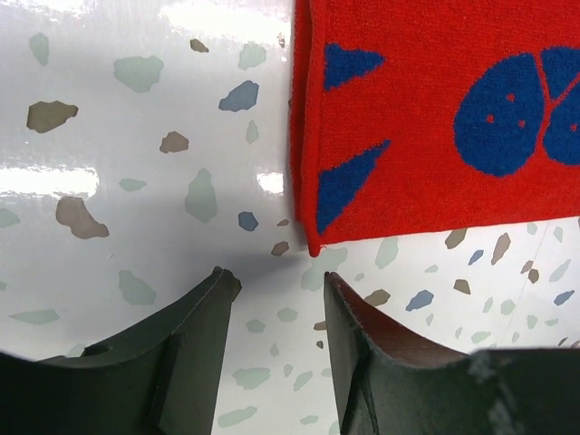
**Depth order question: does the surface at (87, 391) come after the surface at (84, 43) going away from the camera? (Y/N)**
N.

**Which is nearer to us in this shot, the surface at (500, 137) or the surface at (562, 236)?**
The surface at (500, 137) is in front.

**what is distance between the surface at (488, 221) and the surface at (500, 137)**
approx 4.8 centimetres

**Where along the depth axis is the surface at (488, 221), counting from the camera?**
The camera is 19.3 centimetres from the surface at (488, 221).

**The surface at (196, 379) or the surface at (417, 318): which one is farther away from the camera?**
It's the surface at (417, 318).

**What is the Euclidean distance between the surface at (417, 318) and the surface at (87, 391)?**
It comes to 19.4 centimetres.

